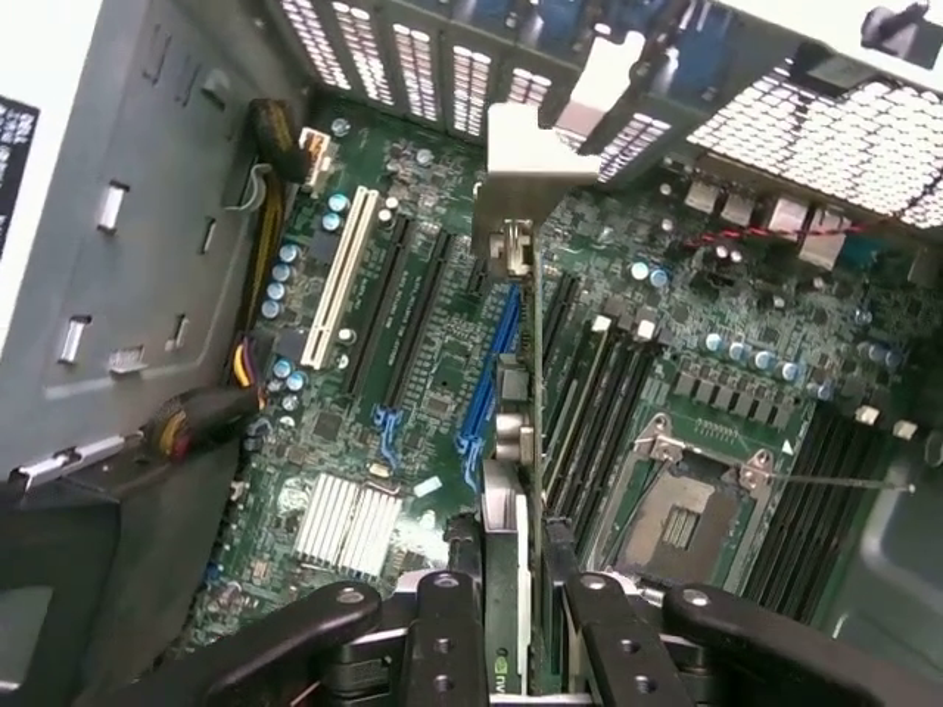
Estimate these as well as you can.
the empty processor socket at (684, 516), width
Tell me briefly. About 46 mm.
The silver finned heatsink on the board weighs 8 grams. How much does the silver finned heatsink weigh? The silver finned heatsink weighs 8 grams.
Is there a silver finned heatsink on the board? Yes, there is a silver finned heatsink on the board.
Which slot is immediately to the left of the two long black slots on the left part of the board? A long cream-coloured slot is immediately to their left.
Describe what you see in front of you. I see the inside of an open computer case with a green circuit board full of slots, capacitors and connectors. My black gripper is holding an expansion card with a metal bracket over the board. Bundled cables run along the left side, and perforated metal panels line the far side of the case.
